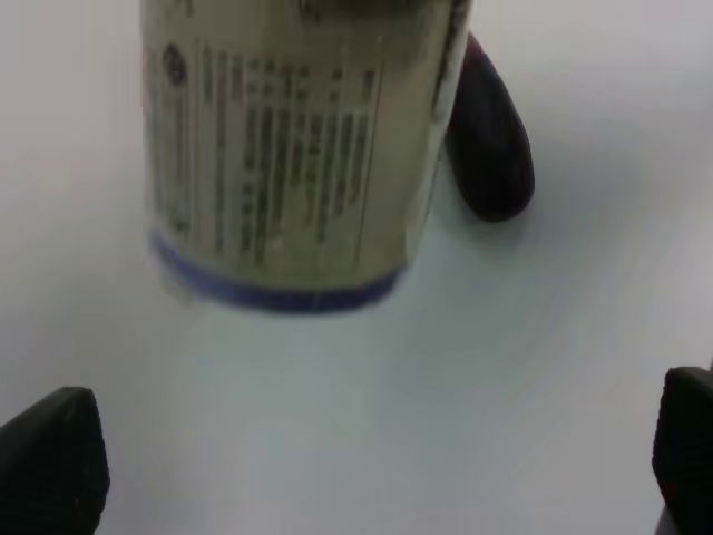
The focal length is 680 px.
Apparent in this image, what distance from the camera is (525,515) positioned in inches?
13.92

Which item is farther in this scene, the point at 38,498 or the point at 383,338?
the point at 383,338

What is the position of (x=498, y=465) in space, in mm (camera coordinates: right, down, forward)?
(73, 104, 361)

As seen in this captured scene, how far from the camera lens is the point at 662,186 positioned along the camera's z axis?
0.390 m

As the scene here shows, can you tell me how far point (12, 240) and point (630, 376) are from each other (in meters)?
0.369

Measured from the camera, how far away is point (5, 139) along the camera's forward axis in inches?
17.26

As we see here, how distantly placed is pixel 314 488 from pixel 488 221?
0.580ft

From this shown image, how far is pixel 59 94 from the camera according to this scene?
443 millimetres

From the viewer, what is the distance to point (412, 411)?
0.372m

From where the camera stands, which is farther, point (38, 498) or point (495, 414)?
point (495, 414)

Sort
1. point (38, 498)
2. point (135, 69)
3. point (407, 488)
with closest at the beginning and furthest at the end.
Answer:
1. point (38, 498)
2. point (407, 488)
3. point (135, 69)

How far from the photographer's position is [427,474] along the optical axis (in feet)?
1.193

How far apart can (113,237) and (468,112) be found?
8.82 inches

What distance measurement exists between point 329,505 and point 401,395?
0.070 metres

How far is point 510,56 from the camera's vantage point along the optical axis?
1.377 ft

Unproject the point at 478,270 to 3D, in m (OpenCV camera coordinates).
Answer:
(0.068, 0.001, 0.388)

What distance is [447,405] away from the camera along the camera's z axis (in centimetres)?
37.1
